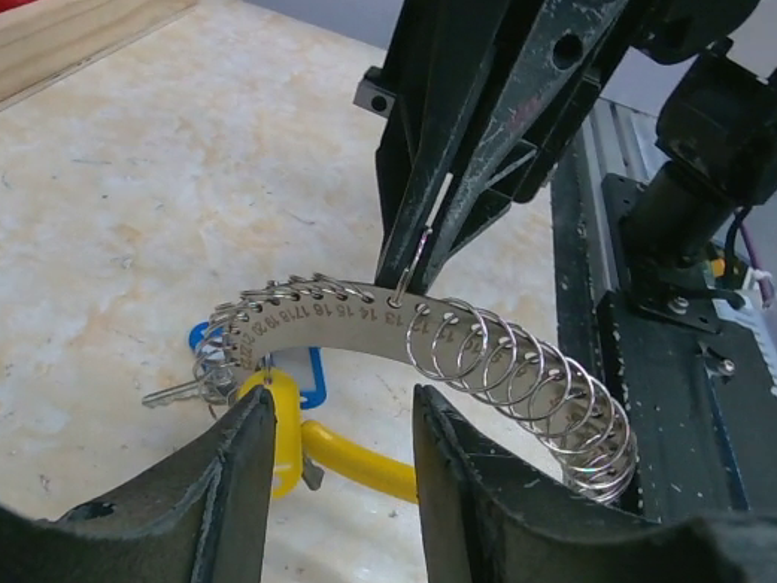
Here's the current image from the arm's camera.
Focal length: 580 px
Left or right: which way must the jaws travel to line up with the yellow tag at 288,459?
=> left
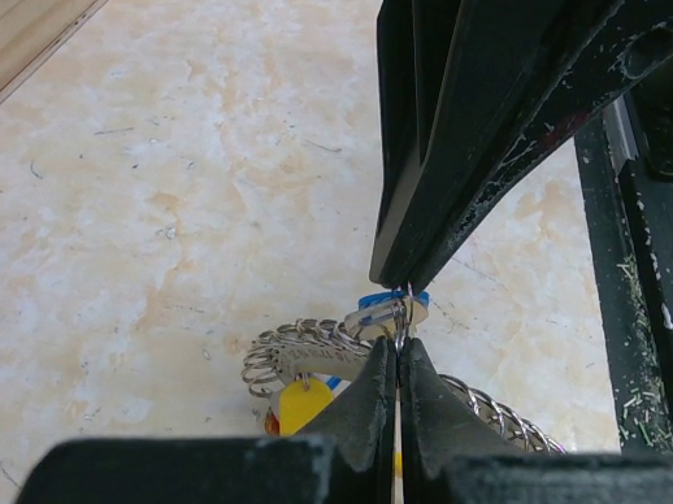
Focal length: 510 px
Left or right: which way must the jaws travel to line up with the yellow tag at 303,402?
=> left
